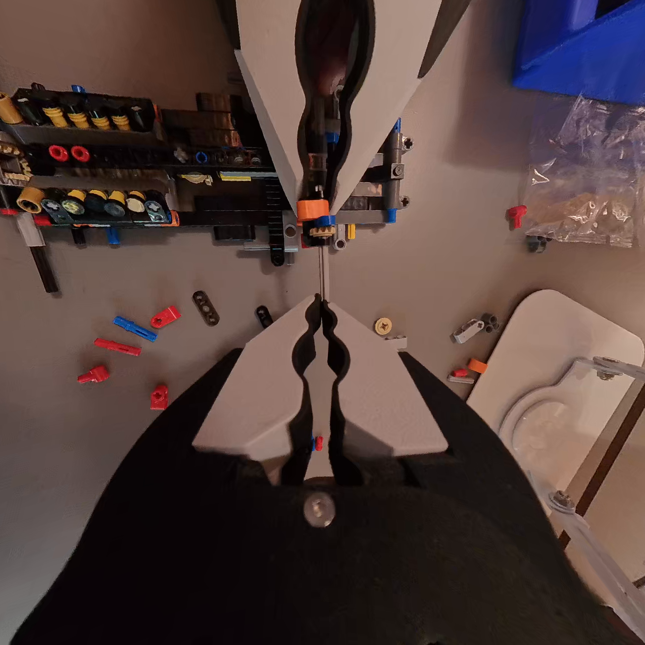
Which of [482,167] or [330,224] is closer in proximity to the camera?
[330,224]

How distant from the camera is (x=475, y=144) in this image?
7.20 inches

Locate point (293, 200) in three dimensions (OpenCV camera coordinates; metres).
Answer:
(-0.014, -0.059, 0.130)

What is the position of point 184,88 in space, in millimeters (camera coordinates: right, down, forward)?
(-74, -124, 144)

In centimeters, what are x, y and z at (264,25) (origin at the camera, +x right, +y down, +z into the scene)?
(-1.8, -9.2, 8.4)

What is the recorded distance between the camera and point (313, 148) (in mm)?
135

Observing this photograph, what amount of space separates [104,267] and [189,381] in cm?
8.3

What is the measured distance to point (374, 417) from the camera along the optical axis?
7.1 centimetres

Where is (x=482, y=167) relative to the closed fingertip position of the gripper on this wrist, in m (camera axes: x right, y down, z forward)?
(0.110, -0.093, 0.035)

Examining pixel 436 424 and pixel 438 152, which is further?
pixel 438 152

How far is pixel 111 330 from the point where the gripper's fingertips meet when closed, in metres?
0.13

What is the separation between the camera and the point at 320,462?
21.7 cm

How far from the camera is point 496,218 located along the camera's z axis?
199 millimetres

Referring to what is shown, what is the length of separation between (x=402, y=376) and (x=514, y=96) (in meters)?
0.22

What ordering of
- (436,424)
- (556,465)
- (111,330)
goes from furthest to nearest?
(556,465)
(111,330)
(436,424)

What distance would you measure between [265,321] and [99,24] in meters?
0.17

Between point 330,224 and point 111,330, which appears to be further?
point 111,330

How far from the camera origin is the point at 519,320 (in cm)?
22.0

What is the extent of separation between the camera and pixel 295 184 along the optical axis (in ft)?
0.39

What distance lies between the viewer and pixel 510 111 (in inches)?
7.17

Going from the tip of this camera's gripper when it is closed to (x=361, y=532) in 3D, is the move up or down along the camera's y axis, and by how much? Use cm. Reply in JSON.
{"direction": "down", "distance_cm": 5.1}

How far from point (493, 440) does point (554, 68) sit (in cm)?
21.5

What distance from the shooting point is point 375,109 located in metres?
0.10

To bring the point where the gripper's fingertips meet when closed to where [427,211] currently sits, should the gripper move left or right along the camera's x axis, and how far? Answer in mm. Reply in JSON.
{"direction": "right", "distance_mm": 72}

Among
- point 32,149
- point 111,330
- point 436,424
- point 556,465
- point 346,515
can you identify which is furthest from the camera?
point 556,465

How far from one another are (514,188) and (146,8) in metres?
0.24

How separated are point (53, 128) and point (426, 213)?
19.9cm
